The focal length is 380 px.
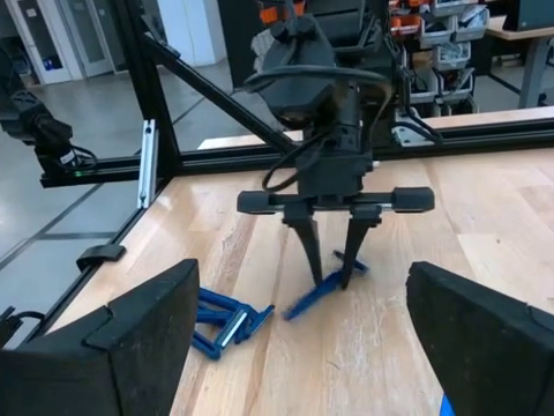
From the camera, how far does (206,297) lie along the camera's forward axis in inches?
14.32

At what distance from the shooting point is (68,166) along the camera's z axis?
698mm

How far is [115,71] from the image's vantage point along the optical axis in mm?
5364

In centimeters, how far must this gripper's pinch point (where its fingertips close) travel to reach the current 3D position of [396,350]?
22.6

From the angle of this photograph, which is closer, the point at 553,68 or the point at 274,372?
the point at 274,372

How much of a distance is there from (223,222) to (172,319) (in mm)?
425

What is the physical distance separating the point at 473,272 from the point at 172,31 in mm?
4948

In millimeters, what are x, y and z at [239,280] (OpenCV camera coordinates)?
(-40, 77, 396)

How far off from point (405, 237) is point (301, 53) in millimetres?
235

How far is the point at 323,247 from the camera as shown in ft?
1.392

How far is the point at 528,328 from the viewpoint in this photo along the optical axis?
66 millimetres

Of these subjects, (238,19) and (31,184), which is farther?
(238,19)

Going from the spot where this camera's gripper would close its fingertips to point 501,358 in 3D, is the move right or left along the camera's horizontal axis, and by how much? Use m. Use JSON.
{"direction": "right", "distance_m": 0.035}

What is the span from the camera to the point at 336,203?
354 millimetres

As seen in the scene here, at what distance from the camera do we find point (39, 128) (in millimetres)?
633

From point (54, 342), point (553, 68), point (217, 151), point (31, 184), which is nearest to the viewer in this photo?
point (54, 342)

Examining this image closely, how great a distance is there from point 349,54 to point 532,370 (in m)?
0.321

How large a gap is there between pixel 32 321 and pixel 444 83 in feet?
7.021

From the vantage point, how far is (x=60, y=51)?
492.3 cm

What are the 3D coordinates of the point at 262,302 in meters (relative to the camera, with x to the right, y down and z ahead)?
(-0.014, 0.092, 0.362)

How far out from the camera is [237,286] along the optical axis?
1.272 ft

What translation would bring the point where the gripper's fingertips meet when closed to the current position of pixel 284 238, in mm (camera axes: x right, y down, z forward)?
(2, 18, 342)

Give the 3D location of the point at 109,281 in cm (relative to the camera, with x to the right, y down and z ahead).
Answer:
(-19.5, 8.5, 42.3)

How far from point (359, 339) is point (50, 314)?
12.46 inches

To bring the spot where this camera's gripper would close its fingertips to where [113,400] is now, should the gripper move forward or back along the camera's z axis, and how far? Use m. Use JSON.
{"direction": "back", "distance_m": 0.051}

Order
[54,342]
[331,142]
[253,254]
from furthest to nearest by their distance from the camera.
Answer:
[253,254] > [331,142] > [54,342]
